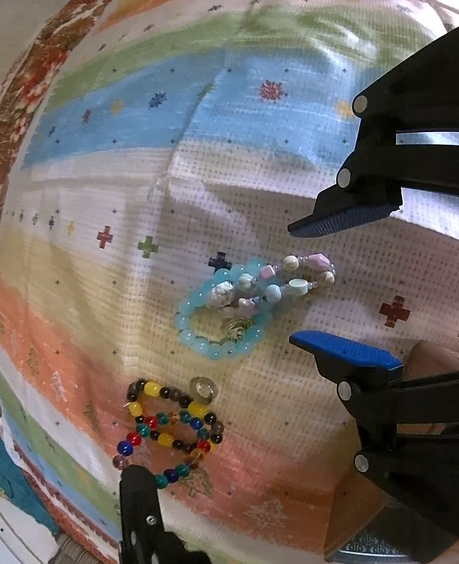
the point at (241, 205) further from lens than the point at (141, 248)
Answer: no
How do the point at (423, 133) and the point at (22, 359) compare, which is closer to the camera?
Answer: the point at (423, 133)
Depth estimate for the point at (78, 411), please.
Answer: around 229 mm
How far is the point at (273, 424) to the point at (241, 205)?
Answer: around 150 mm
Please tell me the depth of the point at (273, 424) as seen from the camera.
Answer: around 155 mm
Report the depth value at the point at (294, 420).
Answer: around 150 mm
